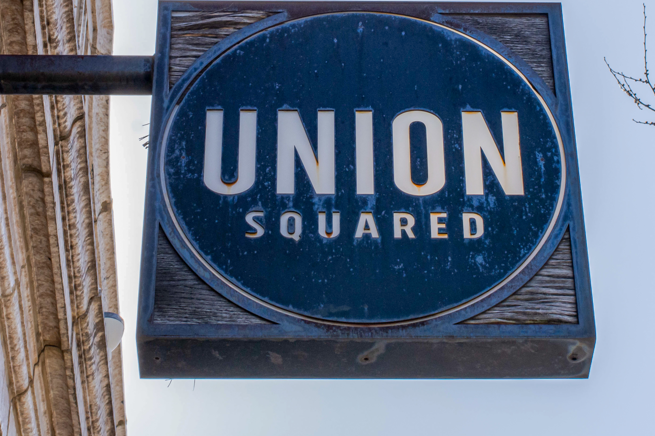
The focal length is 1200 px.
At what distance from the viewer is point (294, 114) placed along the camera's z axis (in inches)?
143

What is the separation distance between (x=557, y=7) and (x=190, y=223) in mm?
1430

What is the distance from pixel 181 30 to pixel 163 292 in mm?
918

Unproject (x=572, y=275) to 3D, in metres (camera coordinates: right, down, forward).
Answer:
(0.70, 0.16, 3.42)

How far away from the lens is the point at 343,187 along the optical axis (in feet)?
11.4

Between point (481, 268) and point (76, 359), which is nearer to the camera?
point (481, 268)

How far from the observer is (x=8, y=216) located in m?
4.83

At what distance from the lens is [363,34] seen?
382cm

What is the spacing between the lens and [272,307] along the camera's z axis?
332 centimetres

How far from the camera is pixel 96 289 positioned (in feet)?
19.2

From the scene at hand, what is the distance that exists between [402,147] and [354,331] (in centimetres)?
61

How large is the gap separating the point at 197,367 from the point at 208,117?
0.76 meters

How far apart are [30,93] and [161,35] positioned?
455 mm

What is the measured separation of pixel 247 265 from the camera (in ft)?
11.1

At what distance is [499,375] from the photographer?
11.3 ft

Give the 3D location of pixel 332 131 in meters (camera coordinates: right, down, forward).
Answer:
(0.02, -0.26, 3.60)

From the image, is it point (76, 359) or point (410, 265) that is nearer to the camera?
point (410, 265)

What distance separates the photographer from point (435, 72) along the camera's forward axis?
3751 mm

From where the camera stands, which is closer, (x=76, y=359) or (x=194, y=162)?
(x=194, y=162)

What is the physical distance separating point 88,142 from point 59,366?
3.42 ft

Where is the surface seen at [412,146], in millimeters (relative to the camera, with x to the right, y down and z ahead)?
(254, -214, 3566)
